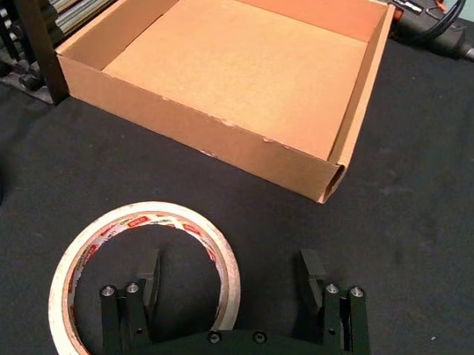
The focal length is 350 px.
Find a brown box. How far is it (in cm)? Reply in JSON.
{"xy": [247, 62], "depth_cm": 29.6}
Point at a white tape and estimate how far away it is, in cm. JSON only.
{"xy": [138, 214], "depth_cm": 19.4}
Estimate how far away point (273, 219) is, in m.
0.206
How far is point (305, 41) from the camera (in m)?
0.321
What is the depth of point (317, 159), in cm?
18.8
